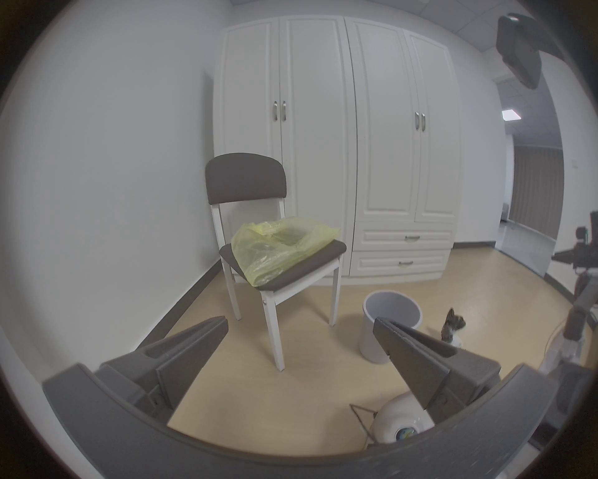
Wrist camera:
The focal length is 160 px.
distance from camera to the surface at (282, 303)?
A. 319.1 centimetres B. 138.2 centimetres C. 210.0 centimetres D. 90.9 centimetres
D
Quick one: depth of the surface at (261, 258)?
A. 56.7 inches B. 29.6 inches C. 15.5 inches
C
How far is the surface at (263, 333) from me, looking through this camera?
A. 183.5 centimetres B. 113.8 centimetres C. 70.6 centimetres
C
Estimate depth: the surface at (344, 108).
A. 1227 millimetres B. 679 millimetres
B
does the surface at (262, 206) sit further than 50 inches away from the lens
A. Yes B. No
B
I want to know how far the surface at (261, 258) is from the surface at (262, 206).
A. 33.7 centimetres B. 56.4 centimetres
B
